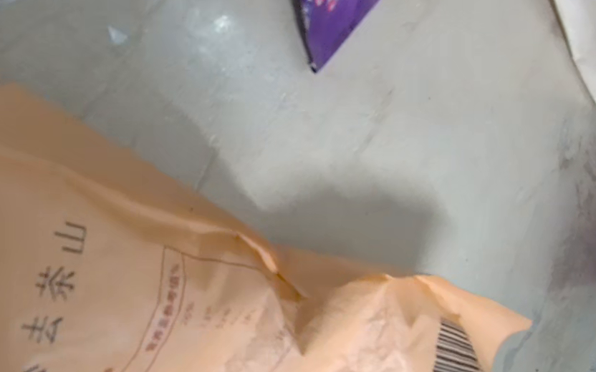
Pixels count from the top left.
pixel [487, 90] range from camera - 25 cm
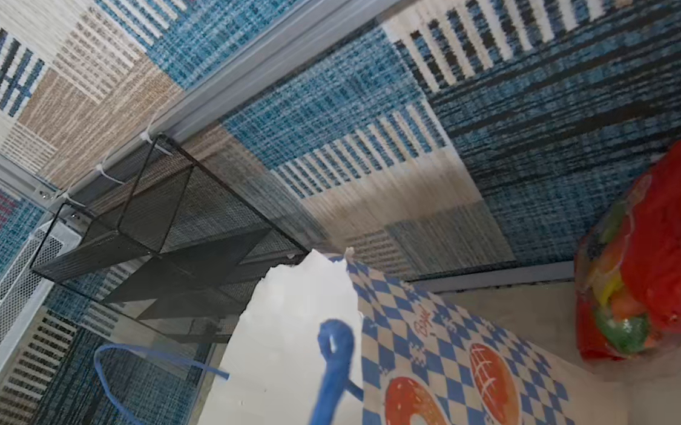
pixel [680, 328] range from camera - 34 cm
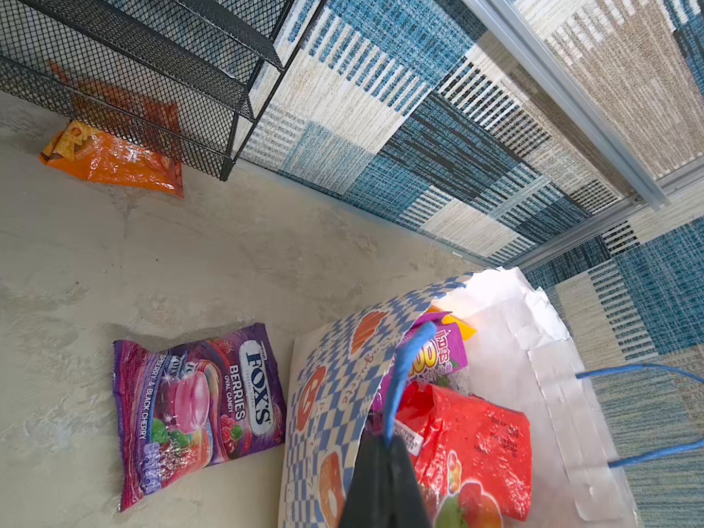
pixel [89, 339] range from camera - 36 cm
